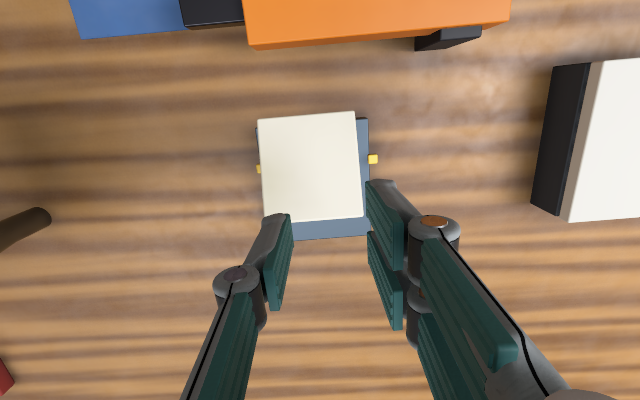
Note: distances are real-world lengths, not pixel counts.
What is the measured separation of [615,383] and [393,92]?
68.1 centimetres

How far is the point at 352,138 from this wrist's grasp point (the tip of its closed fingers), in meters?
0.113

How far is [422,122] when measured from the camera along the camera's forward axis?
0.384 metres

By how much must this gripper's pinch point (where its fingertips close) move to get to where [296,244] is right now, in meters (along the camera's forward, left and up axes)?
(0.314, 0.040, -0.047)

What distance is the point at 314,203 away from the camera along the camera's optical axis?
0.218 metres

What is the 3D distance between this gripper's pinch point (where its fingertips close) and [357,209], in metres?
0.092

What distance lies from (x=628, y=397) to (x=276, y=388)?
666 mm

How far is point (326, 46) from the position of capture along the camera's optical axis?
353mm

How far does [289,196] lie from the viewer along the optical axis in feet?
0.716

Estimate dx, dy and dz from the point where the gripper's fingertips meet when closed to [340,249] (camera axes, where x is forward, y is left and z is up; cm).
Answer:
(31.7, -2.6, -5.5)

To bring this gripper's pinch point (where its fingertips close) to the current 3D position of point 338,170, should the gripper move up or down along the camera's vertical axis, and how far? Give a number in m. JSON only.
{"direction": "up", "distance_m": 0.041}

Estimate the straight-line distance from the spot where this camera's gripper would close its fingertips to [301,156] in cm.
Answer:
10.6

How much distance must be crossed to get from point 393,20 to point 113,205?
1.394ft

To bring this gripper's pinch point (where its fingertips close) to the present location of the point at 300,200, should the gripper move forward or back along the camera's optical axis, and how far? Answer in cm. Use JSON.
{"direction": "forward", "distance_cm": 8.9}

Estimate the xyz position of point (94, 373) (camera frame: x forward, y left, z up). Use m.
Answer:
(0.527, 0.402, -0.309)

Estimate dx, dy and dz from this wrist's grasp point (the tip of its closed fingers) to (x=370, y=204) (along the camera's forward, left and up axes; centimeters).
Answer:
(0.0, -1.7, 1.7)

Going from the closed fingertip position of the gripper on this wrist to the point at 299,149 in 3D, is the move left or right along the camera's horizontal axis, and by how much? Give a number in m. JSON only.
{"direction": "left", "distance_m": 0.020}

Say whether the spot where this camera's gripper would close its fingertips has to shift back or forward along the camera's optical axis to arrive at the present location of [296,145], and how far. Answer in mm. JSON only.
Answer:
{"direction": "forward", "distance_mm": 91}

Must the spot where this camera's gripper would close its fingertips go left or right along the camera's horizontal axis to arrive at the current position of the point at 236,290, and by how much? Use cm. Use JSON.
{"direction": "left", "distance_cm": 3.0}

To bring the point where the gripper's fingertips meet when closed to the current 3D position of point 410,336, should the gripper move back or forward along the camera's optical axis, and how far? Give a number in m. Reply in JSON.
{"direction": "back", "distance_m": 0.028}
